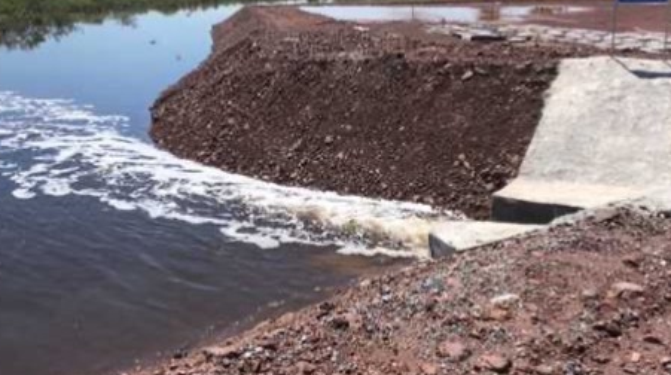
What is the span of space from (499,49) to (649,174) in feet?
19.4

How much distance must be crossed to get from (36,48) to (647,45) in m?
29.5

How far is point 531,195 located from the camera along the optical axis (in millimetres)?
12644

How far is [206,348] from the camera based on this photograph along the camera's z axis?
27.1 feet

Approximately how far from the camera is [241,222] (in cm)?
1396

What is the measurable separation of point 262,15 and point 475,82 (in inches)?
713

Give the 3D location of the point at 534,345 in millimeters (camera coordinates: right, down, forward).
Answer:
(1557, 1237, 6553)

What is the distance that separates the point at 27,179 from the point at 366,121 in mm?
6868

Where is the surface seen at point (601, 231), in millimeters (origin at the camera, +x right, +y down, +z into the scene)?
(2837, 467, 8896)

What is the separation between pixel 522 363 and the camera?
6.34 m

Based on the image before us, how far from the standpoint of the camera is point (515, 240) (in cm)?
929

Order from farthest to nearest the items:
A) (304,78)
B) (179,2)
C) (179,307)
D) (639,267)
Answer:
1. (179,2)
2. (304,78)
3. (179,307)
4. (639,267)

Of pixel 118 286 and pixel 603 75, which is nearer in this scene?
pixel 118 286

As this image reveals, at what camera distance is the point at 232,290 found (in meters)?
11.0

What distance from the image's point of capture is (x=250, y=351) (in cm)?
719

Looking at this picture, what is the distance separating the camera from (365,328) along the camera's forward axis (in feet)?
24.1

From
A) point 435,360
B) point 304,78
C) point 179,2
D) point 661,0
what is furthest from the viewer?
point 179,2

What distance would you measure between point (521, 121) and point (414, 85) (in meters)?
2.68

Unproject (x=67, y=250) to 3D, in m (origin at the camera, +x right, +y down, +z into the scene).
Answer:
(-3.98, 0.94, 12.60)

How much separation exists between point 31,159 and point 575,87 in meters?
11.6

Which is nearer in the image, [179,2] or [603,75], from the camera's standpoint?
[603,75]

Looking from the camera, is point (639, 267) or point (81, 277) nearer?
point (639, 267)

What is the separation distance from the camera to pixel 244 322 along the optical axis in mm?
9918
